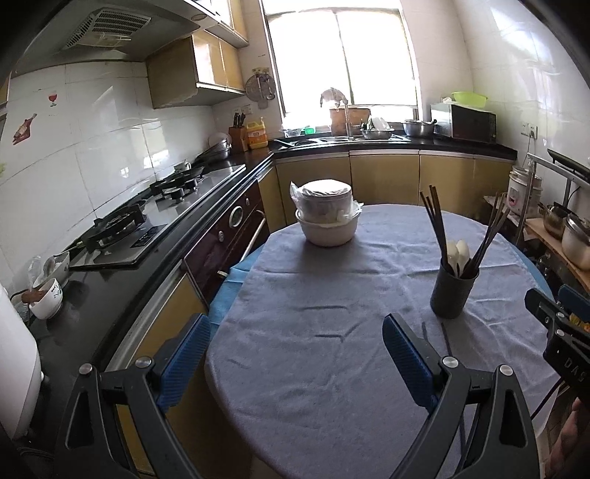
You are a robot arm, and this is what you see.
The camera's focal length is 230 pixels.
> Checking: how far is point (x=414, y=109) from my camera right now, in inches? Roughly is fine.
56
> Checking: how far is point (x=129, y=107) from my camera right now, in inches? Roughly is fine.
28
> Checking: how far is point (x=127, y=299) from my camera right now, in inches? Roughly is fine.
11
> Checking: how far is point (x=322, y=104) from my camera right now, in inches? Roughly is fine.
50
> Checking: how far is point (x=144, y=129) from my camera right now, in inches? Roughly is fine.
34
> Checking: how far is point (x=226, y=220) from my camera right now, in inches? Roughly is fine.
25
